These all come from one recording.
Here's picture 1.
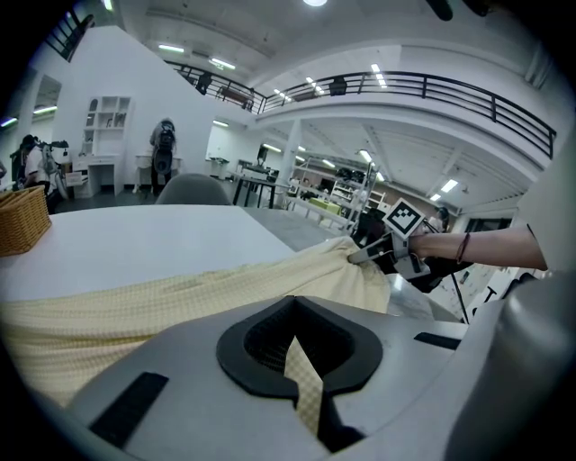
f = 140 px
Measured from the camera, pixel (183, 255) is 0.19 m away.
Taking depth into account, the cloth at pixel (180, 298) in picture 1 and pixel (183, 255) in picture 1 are 0.09 m apart.
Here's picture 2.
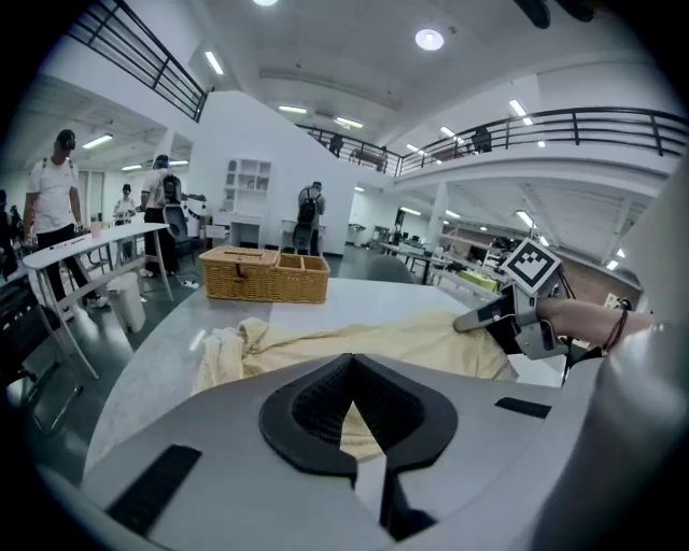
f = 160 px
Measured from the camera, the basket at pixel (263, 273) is 0.34 m away.
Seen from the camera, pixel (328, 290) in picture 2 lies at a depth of 0.51 m.
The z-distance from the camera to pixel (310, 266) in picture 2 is 0.49 m.
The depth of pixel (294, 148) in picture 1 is 3.18 m.
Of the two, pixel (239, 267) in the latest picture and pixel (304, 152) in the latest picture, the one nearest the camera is pixel (239, 267) in the latest picture.
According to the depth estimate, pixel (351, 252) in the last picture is 5.15 m from the camera.
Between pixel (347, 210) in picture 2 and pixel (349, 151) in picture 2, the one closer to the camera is pixel (347, 210) in picture 2.
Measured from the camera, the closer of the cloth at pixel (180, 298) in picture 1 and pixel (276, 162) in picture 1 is the cloth at pixel (180, 298) in picture 1.
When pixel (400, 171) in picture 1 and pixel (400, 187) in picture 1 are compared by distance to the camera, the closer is pixel (400, 171) in picture 1.
